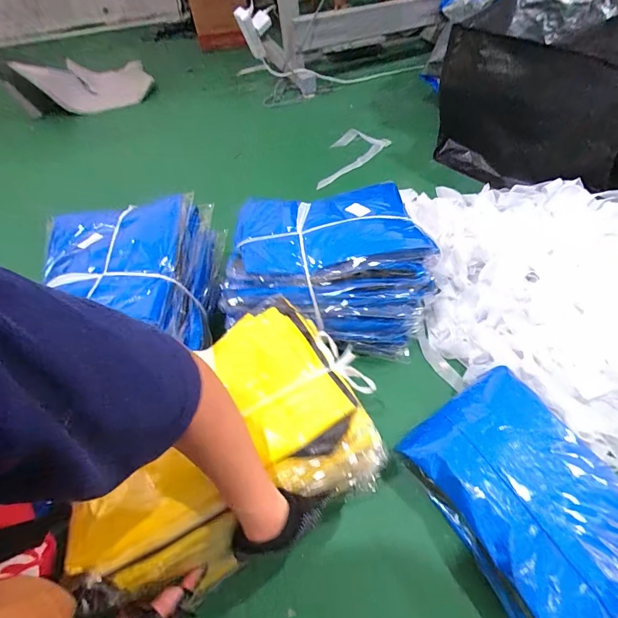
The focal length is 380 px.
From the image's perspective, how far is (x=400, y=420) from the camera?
680mm

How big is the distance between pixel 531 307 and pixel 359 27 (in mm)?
1389

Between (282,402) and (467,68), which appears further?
(467,68)

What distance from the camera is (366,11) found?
1401mm

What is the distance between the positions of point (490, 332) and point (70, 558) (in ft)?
2.30

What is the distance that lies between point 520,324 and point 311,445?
46.8 cm

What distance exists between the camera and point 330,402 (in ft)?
1.54

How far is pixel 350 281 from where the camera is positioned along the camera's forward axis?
2.057 feet

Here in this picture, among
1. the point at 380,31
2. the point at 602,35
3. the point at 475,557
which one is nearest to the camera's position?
the point at 475,557

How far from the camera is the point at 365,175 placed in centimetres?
121.1

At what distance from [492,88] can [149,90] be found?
156.1 cm

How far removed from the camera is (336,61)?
5.831 ft

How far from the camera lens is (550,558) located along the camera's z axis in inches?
17.43

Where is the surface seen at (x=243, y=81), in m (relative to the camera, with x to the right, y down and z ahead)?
(-0.280, -1.002, 1.674)

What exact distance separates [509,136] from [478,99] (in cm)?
14.0

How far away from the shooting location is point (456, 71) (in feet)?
3.28

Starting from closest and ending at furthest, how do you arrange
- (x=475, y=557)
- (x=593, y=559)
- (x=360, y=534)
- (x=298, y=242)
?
(x=593, y=559) → (x=475, y=557) → (x=360, y=534) → (x=298, y=242)

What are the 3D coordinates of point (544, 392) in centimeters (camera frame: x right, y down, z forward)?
(39.4, 13.9, 60.0)

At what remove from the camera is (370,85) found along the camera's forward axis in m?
1.51

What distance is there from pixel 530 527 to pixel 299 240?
1.755ft

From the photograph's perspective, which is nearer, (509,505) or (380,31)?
(509,505)

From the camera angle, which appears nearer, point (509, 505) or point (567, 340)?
point (509, 505)

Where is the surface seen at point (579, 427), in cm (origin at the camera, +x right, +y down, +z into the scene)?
(42.9, 18.8, 56.4)
